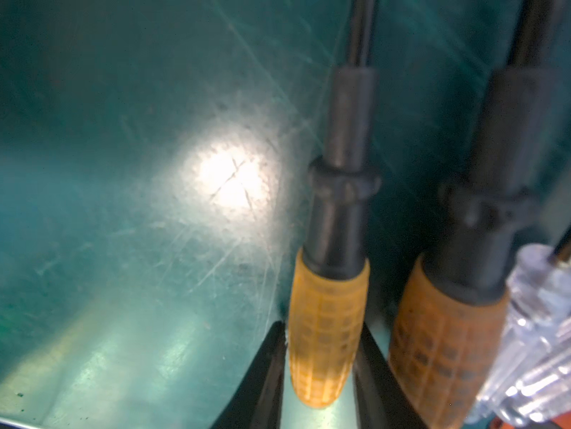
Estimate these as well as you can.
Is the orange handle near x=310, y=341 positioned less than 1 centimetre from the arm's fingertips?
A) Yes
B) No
B

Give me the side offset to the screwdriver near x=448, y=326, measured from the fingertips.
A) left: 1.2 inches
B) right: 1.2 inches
B

